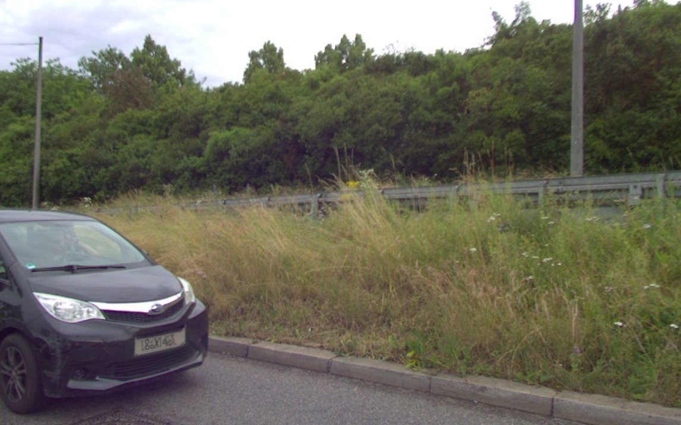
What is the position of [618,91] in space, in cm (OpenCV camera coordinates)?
(993, -429, 2306)

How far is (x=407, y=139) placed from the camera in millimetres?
25528

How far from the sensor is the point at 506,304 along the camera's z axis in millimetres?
5587

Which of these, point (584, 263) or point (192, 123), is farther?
point (192, 123)

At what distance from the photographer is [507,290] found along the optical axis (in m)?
5.91

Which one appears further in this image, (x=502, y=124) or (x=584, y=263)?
(x=502, y=124)

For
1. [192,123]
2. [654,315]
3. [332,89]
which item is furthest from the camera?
[192,123]

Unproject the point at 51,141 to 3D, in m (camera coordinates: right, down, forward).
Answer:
(-21.43, -5.11, 41.41)

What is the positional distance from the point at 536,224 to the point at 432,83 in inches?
918

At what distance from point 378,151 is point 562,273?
20.2 metres

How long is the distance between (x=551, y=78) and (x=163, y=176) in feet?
64.1

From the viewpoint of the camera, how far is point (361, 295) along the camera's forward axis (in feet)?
21.5

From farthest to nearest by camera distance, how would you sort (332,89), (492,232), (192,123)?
1. (192,123)
2. (332,89)
3. (492,232)

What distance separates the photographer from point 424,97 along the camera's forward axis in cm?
2644

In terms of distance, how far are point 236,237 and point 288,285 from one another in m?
1.97

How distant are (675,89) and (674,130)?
5.60ft

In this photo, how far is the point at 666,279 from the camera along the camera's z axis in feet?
17.9

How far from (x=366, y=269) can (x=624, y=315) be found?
273 cm

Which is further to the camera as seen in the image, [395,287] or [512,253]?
[395,287]

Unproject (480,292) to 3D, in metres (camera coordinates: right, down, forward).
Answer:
(1.33, 0.76, 5.97)

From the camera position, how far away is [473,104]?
911 inches

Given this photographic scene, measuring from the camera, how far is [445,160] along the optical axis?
24.2m

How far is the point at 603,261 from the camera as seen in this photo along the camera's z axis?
6318 mm
